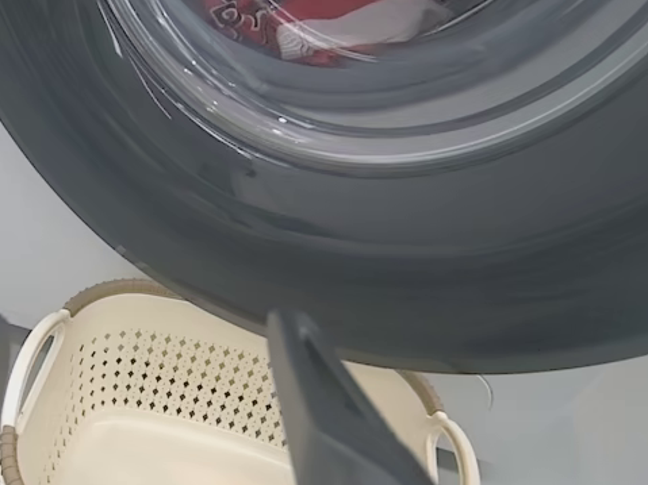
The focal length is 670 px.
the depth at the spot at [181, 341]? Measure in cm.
Depth: 45.7 cm.
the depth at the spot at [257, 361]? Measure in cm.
Depth: 47.1 cm.
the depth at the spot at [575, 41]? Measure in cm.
Depth: 32.1 cm.
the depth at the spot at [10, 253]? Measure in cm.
Depth: 42.1 cm.
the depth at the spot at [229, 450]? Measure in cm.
Depth: 50.3 cm.
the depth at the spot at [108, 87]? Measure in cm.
Depth: 30.8 cm.
